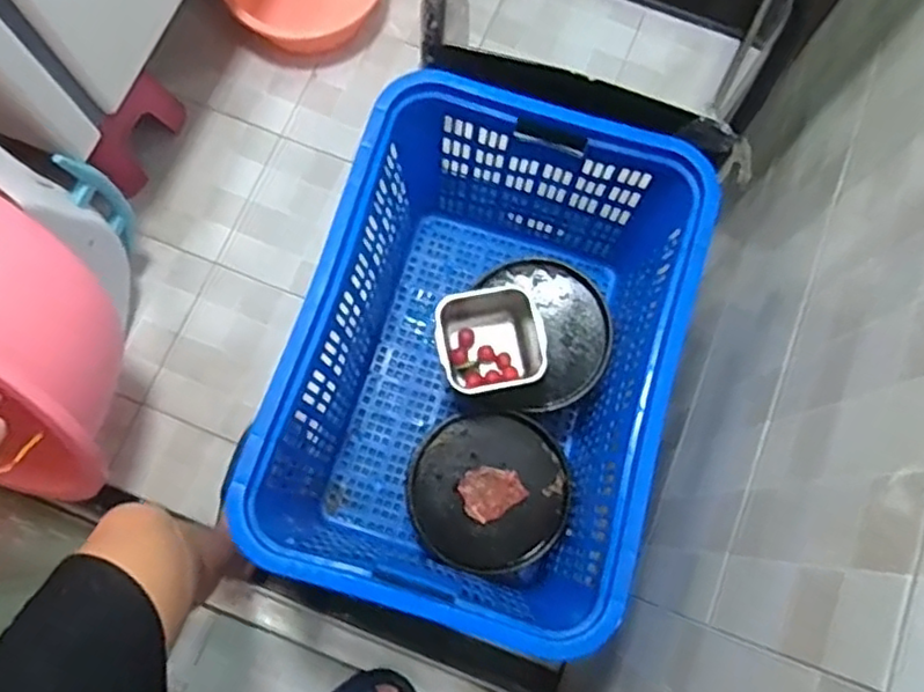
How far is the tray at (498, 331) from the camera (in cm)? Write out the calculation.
Edges: (434, 340), (547, 340)
True span ≈ 16.1 cm
Apparent span = 547 - 434 = 113 px
Focal length ≈ 720 px
Depth = focal length × true span / apparent span = 720 × 16.1 / 113 = 102.6 cm
